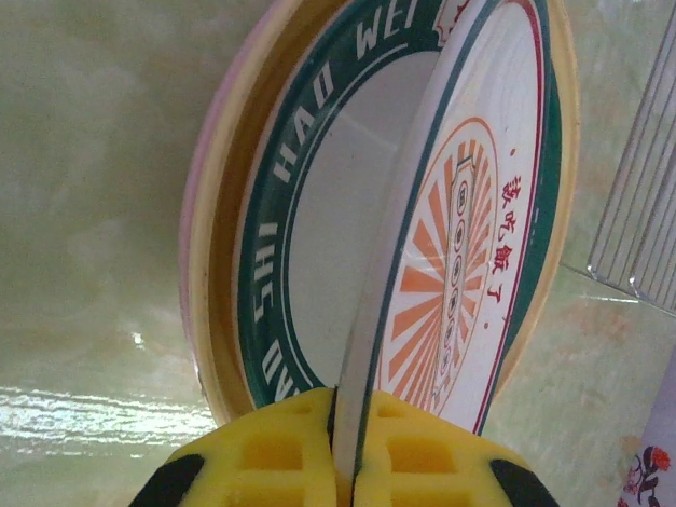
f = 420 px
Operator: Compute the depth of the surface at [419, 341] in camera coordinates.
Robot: 140 millimetres
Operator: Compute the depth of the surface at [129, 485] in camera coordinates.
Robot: 131 millimetres
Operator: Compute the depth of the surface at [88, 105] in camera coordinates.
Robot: 103 millimetres
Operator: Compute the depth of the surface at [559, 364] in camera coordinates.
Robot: 337 millimetres
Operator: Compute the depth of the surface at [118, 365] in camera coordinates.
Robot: 121 millimetres
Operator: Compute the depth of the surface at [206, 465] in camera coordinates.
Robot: 60 millimetres
